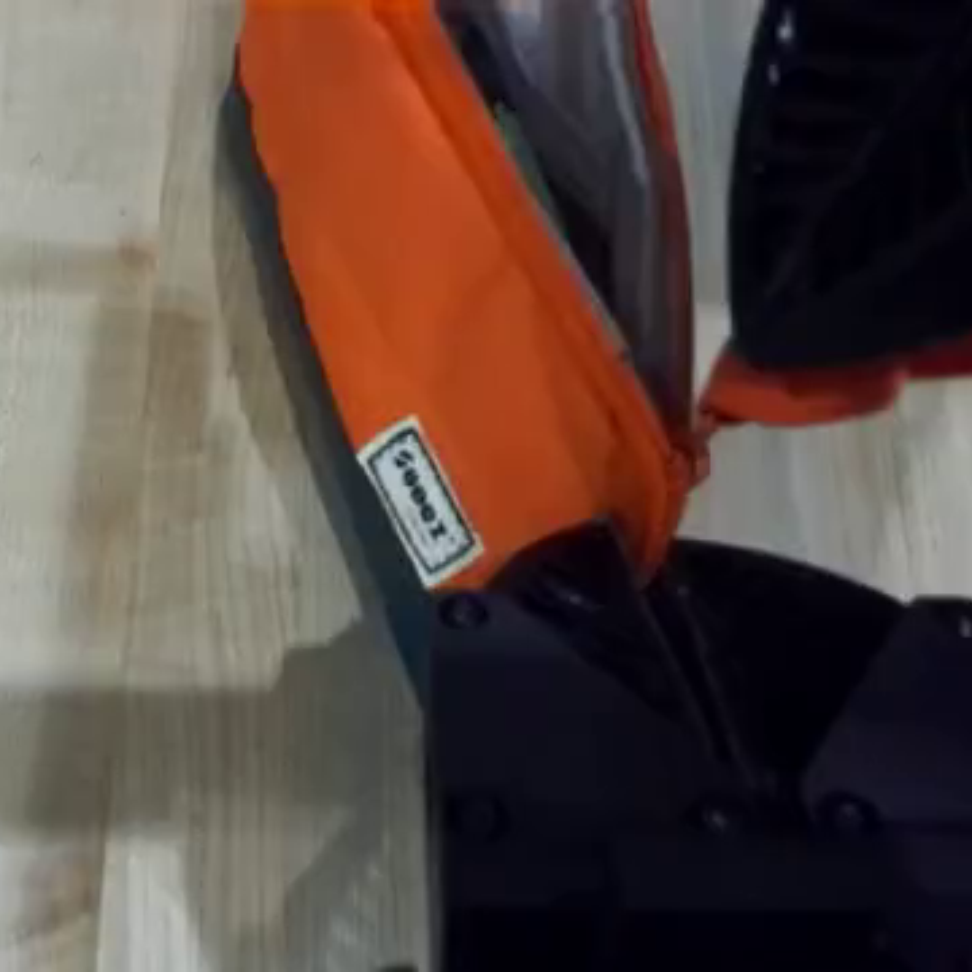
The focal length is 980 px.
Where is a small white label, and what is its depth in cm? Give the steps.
Location: (403, 468)
Opposite edges: (384, 432), (457, 571)
Size in the image = √((457 - 384)² + (571 - 432)²) = 157 px
Actual size ≈ 3.4 cm
Distance = focal length · actual size / size in the image = 980 · 3.4 / 157 = 21.2 cm
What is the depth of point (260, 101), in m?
0.232
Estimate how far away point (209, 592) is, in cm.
26.5
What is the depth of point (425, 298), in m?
0.203
